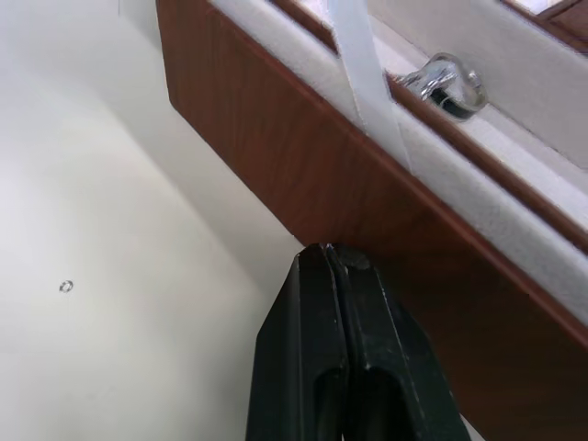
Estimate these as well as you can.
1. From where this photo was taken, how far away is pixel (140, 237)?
11.8 centimeters
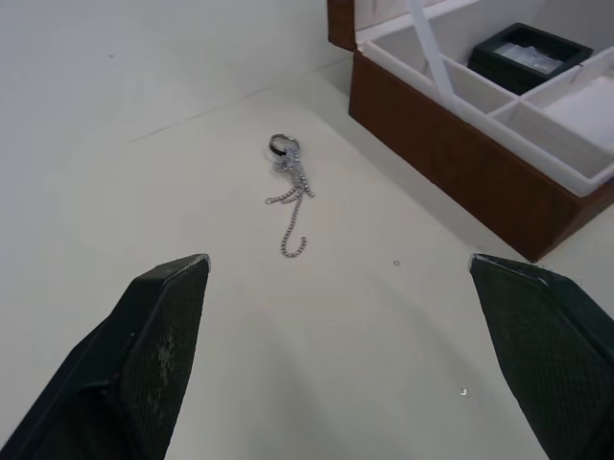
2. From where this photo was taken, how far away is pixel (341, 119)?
29.6 centimeters
